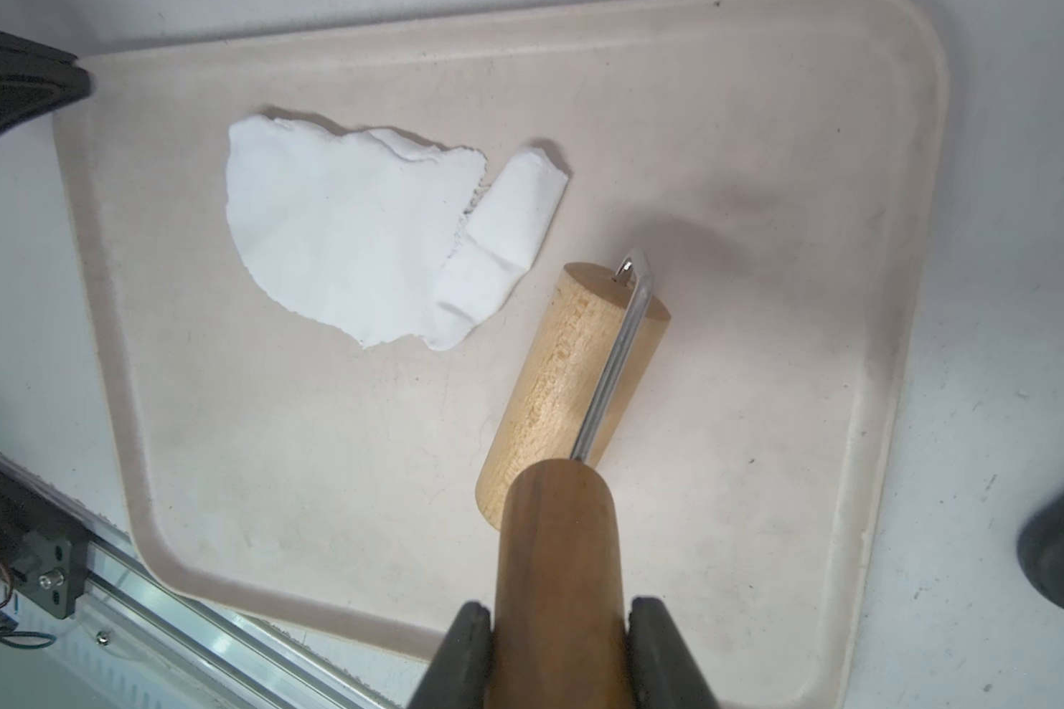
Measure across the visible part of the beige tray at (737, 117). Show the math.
Real span ≈ 39.9 cm
Edge pixels: (77, 234), (901, 378)
Span in pixels = sqrt((901 - 77)^2 + (378 - 234)^2) = 836 px
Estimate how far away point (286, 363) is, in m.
0.249
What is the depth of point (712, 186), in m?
0.178
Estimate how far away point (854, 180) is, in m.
0.166
